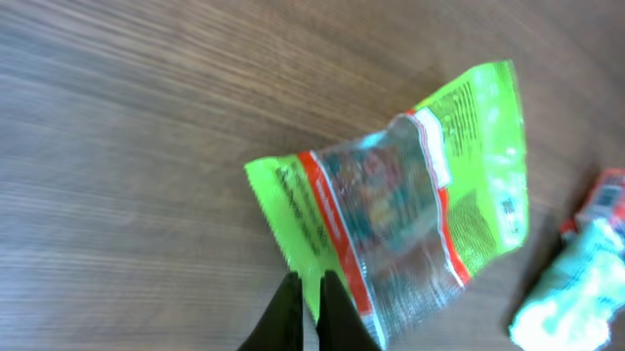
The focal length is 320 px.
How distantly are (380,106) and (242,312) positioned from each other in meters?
0.146

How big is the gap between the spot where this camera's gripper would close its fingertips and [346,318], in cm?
3.0

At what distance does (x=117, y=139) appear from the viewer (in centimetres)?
13.9

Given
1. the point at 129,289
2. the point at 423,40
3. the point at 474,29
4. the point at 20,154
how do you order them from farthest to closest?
the point at 474,29
the point at 423,40
the point at 129,289
the point at 20,154

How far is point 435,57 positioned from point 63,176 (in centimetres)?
22.4

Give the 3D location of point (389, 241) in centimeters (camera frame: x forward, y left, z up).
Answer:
(17.7, -4.2, -3.7)

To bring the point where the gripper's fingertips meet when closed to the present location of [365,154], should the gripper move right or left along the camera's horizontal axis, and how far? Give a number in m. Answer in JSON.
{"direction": "right", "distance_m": 0.029}

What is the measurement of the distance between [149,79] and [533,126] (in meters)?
0.299

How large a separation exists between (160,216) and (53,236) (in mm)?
42

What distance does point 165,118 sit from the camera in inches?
5.80

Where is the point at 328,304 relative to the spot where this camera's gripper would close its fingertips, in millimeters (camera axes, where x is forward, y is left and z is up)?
(-24, -4, 5)

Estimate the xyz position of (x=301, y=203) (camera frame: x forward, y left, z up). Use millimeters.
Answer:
(161, 6, -14)

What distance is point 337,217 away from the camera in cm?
16.3

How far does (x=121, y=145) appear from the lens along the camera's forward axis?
140mm

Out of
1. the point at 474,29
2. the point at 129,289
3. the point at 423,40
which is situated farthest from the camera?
the point at 474,29

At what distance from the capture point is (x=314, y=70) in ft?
0.588

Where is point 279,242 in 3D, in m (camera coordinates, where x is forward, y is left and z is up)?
(0.168, 0.018, -0.035)

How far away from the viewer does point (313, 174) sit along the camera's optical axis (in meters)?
0.157

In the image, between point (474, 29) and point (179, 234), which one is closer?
point (179, 234)

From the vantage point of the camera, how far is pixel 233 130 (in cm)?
16.2

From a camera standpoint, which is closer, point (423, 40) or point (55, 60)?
point (55, 60)

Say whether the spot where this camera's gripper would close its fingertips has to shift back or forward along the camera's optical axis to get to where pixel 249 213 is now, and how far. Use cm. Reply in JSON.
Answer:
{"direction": "forward", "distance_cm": 7.4}

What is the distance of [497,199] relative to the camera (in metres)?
0.224

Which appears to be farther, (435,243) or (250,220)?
(435,243)

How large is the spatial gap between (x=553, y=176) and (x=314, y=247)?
262mm

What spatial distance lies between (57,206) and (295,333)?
123 millimetres

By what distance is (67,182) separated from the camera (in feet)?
0.435
